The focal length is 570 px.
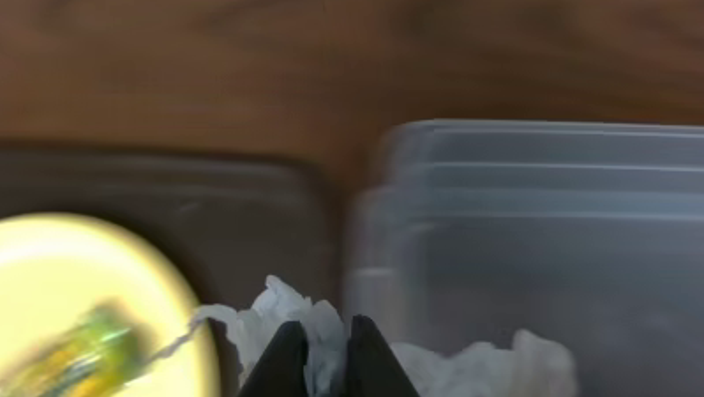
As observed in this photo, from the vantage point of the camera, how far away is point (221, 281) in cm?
31.1

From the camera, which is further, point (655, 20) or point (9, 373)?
point (655, 20)

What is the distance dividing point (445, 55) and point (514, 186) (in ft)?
0.36

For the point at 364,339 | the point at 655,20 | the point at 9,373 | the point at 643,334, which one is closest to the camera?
the point at 364,339

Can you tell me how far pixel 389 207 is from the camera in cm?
32.8

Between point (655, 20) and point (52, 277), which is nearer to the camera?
point (52, 277)

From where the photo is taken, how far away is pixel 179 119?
1.120 ft

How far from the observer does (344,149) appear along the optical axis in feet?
1.13

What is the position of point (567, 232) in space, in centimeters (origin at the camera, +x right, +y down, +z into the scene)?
(12.2, 1.9, 33.6)

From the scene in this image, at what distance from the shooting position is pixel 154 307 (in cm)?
29.5

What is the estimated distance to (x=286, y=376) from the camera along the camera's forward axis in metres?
0.07

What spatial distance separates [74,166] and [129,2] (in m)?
0.12

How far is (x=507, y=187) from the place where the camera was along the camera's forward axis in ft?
1.04

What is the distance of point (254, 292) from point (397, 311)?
7.7 centimetres

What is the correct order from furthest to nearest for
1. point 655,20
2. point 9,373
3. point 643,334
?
point 655,20
point 643,334
point 9,373

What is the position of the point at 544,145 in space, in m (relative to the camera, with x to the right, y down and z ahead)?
(0.083, -0.023, 0.253)

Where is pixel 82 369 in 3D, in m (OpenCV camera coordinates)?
(-0.133, 0.084, 0.279)

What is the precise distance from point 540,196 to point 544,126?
93mm

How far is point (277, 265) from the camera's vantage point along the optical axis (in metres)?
0.32

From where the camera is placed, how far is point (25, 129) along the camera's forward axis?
0.33 metres

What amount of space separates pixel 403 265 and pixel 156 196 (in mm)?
145

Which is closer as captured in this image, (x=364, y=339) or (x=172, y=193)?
(x=364, y=339)

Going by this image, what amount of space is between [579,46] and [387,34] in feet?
0.42
